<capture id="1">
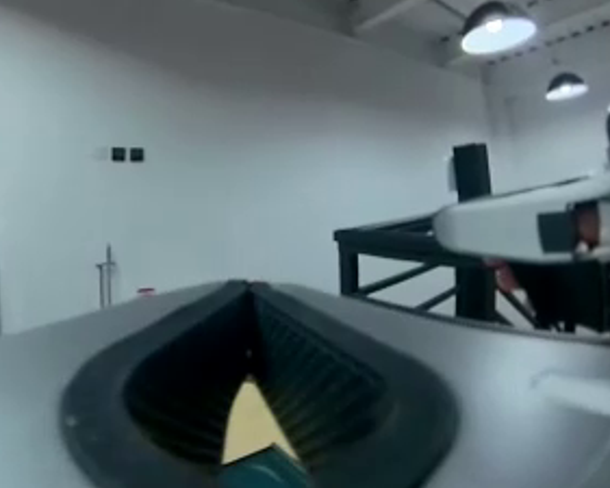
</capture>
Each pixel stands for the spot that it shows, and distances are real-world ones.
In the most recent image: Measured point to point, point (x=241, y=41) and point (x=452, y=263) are two hundred three centimetres apart.
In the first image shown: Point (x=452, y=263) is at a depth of eighty-one centimetres.
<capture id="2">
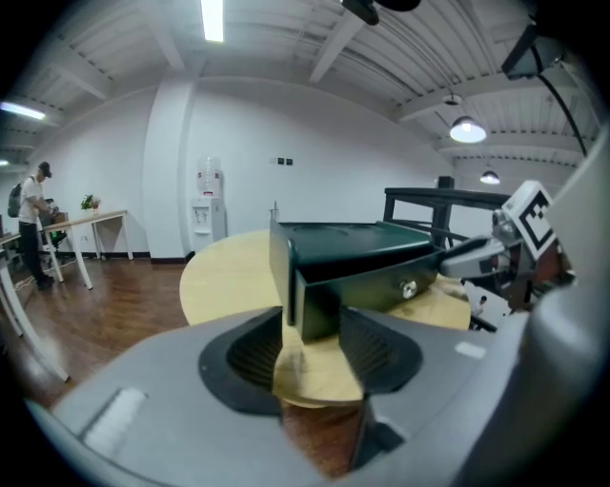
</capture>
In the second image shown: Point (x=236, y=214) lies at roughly one hundred sixty-nine centimetres from the camera.
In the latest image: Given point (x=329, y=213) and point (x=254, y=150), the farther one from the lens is point (x=329, y=213).
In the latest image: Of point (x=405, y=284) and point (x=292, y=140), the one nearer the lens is point (x=405, y=284).
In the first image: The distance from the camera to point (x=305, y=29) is two hundred thirty centimetres.
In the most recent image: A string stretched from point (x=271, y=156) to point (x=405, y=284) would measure one hundred ninety-four centimetres.
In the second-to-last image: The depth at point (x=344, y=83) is two hundred sixty-three centimetres.
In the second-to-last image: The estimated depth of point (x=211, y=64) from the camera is one hundred eighty-seven centimetres.
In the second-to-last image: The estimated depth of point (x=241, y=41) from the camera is one hundred ninety-eight centimetres.
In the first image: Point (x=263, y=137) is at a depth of two hundred twenty centimetres.
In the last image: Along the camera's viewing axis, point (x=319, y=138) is one hundred seventy centimetres out.
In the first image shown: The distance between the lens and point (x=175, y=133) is one hundred eighty-one centimetres.
